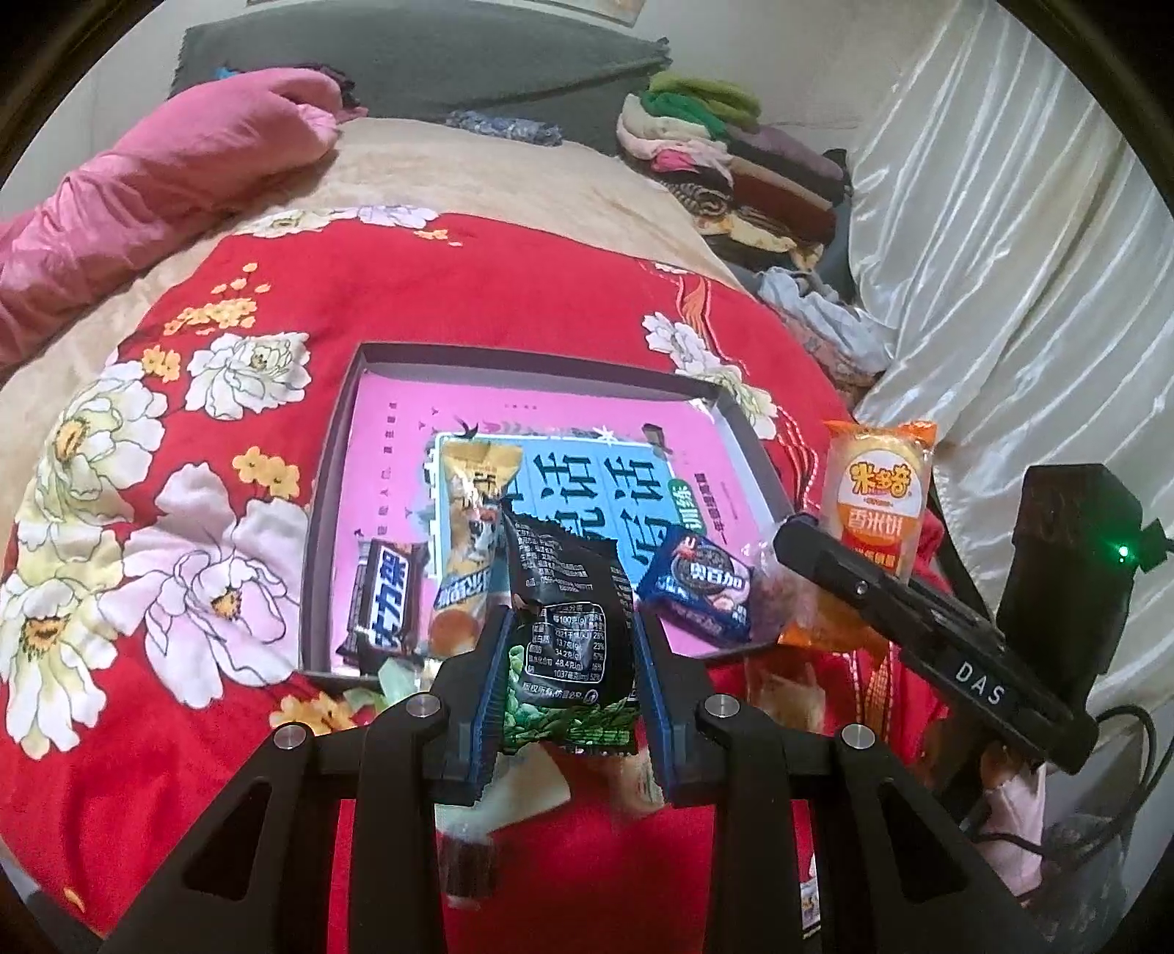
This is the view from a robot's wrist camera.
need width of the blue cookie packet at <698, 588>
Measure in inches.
about 2.1 in
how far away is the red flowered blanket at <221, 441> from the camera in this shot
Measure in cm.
about 20.3 cm
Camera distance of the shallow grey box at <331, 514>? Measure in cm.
about 21.8 cm
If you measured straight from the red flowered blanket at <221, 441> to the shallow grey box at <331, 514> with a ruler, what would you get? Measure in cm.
about 8.8 cm
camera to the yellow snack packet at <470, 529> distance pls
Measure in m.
about 0.202 m
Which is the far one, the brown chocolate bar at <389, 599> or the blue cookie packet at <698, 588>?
the blue cookie packet
